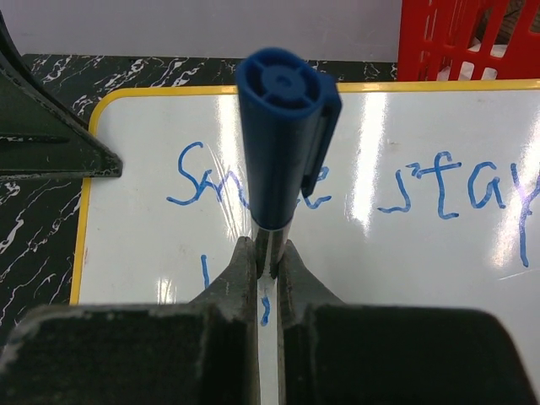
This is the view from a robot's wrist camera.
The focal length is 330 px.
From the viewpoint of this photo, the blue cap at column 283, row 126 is 2 inches away.
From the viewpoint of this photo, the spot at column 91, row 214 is 9 inches away.
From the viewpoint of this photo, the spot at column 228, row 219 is 8 inches away.
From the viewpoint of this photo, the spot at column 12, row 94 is 7 inches away.
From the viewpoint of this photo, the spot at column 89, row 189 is 9 inches away.
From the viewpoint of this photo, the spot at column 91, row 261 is 9 inches away.
